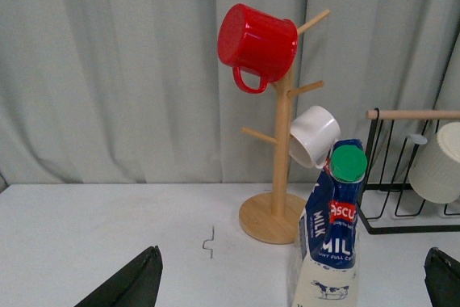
Input: Should the photographer's focus distance for the wooden mug tree be set farther or nearer compared with that for the green cap at <349, 161>?
Output: farther
Input: If this image were projected onto a thin screen and watched from in front of the screen, would the wooden mug tree appear to the left or right of the green cap at <349, 161>?
Output: left
Input: To slide the wooden mug tree away from the green cap at <349, 161>, which way should I push it, right or left, from the camera's view?
Output: left
Input: If I pad the canvas so the tall blue-topped milk carton at <324, 265> ends up centred, which side needs the extra padding, left or right?
Output: right
Input: If this photo were converted to a disparity image with closer points shown lighter, which would be lighter, the green cap at <349, 161> or the wooden mug tree?
Output: the green cap
